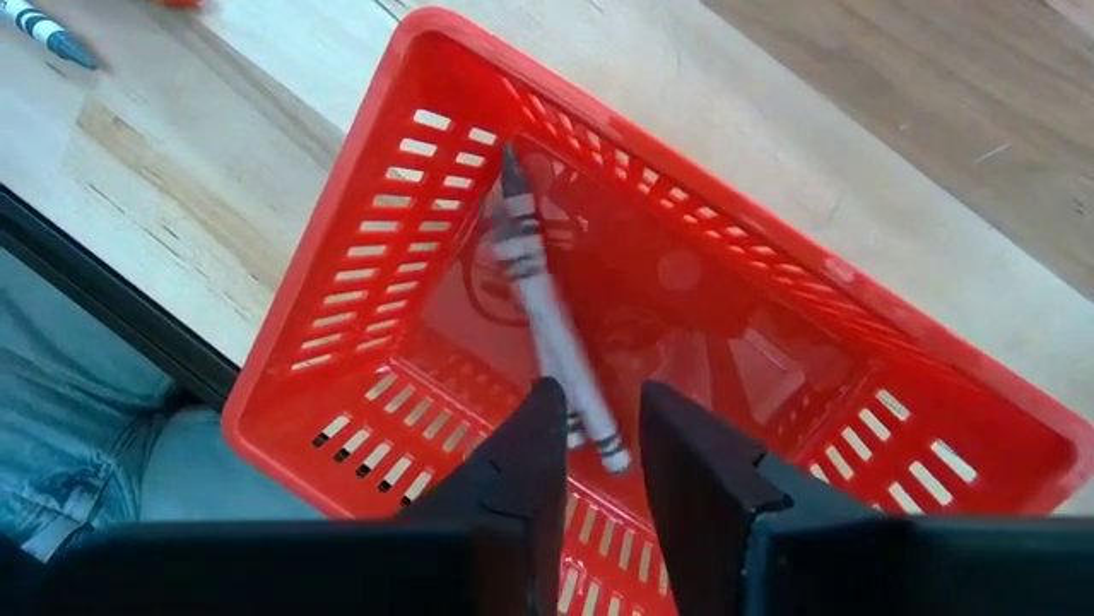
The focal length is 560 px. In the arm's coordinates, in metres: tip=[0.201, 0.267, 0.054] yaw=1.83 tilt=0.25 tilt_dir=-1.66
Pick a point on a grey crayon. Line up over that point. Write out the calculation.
Grey crayon: at (547, 317)
Spot straight below the gripper: (640, 317)
Gap right in the image ≈ -0.026 m
Gap up in the image ≈ 0.001 m
Image right, in the arm's axes = (cos(yaw), sin(yaw)) = (cos(1.83), sin(1.83)) = (-0.256, 0.967)
Image up, in the arm's axes = (-sin(yaw), cos(yaw)) = (-0.967, -0.256)
Move = gap right × image right + gap up × image up = -0.026 × (-0.256, 0.967) + 0.001 × (-0.967, -0.256) = (0.006, -0.025) m
New position = tip + move = (0.201, 0.267) + (0.006, -0.025) = (0.207, 0.242) m
Distance to move = √(0.006² + (-0.025)²) = 0.026 m
Already lined up (within 0.02 m)? 0.026 ≥ 0.02, so no
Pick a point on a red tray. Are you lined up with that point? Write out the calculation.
Red tray: at (370, 300)
Spot straight below the gripper: (640, 317)
Gap right in the image ≈ -0.069 m
Gap up in the image ≈ 0.008 m
Image right, in the arm's axes = (cos(yaw), sin(yaw)) = (cos(1.83), sin(1.83)) = (-0.256, 0.967)
Image up, in the arm's axes = (-sin(yaw), cos(yaw)) = (-0.967, -0.256)
Move = gap right × image right + gap up × image up = -0.069 × (-0.256, 0.967) + 0.008 × (-0.967, -0.256) = (0.010, -0.069) m
New position = tip + move = (0.201, 0.267) + (0.010, -0.069) = (0.211, 0.198) m
Distance to move = √(0.010² + (-0.069)²) = 0.070 m
Lined up (within 0.02 m)? 0.070 ≥ 0.02, so no
